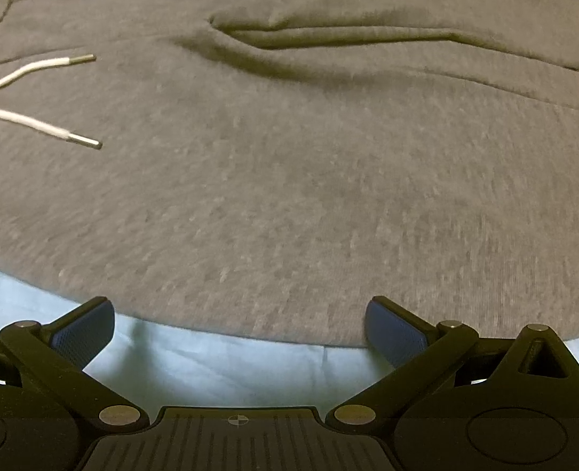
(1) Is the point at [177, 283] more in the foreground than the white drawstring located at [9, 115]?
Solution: yes
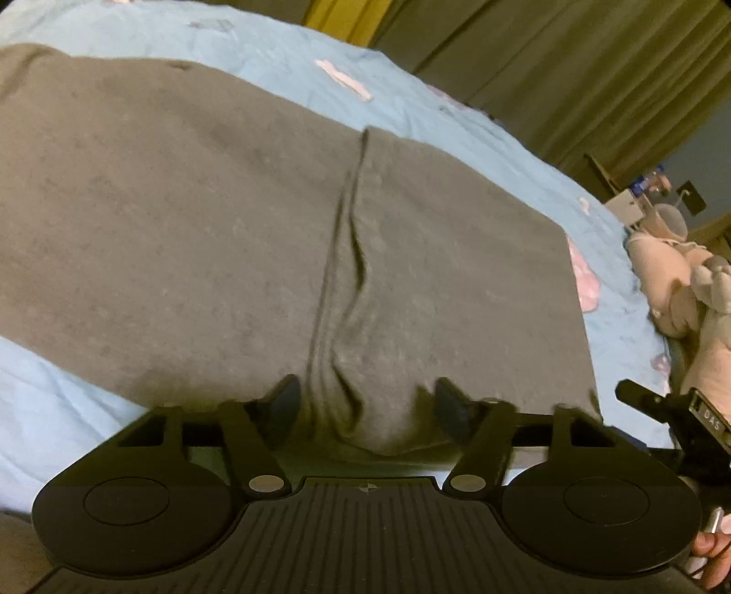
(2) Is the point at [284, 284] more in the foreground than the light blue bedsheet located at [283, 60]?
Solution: yes
